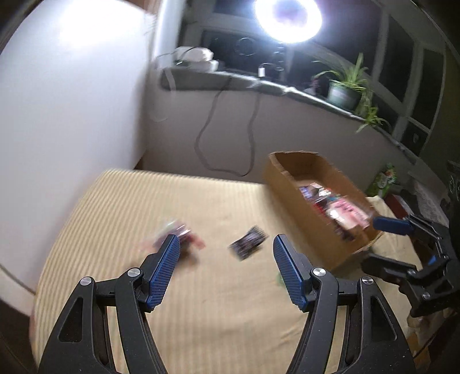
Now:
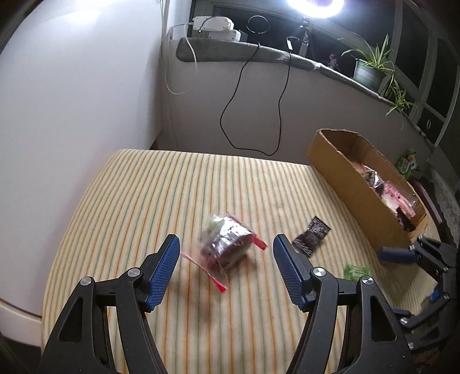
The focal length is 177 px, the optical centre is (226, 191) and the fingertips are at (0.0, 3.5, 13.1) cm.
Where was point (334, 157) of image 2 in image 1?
[280, 177]
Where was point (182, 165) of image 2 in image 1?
[152, 184]
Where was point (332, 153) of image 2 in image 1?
[278, 173]
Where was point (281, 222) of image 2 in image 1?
[222, 230]
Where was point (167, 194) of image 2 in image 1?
[139, 208]
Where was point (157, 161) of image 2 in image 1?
[134, 180]
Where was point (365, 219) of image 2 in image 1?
[308, 231]
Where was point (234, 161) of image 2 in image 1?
[193, 182]
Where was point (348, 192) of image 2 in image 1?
[294, 207]
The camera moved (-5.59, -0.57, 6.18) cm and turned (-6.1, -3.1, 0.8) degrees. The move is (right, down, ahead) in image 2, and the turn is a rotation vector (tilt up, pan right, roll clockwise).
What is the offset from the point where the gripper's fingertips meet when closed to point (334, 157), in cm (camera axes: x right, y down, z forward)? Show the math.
Same point in image 1: (280, 177)
Lens distortion: too large to triangulate
Estimated depth: about 24.3 cm
Right of the camera: about 17.3 cm
Down from the camera: about -5.4 cm
Offset = (right, down, depth) - fingertips = (17.3, -5.4, 24.3) - (0.0, 3.5, 13.1) = (17.3, -8.9, 11.2) cm
Between the fingers? no
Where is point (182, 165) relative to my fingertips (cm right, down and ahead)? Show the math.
Same point in image 1: (152, 184)
Lens distortion: too large to triangulate
Estimated depth: about 24.9 cm
Right of the camera: about -6.5 cm
Down from the camera: about -3.6 cm
Offset = (right, down, depth) - fingertips = (-6.5, -3.6, 24.9) - (0.0, 3.5, 13.1) = (-6.5, -7.1, 11.8) cm
Between the fingers? no
